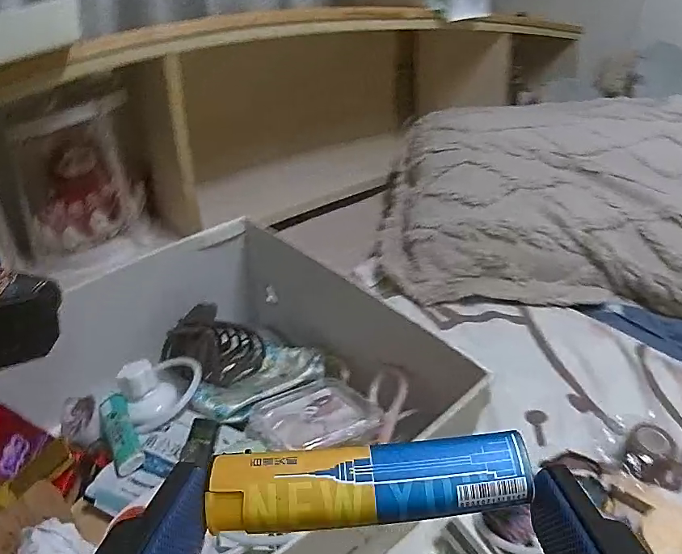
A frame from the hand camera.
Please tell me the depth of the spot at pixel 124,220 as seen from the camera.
24.8 inches
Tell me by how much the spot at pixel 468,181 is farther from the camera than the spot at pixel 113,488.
12.0 inches
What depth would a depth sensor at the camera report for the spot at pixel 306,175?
33.6 inches
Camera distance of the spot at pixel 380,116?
43.5 inches
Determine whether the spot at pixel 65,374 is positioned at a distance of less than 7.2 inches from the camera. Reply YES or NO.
NO
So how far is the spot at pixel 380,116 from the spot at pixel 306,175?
13.7 inches
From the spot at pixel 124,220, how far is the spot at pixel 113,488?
17.5 inches
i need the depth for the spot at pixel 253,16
22.3 inches
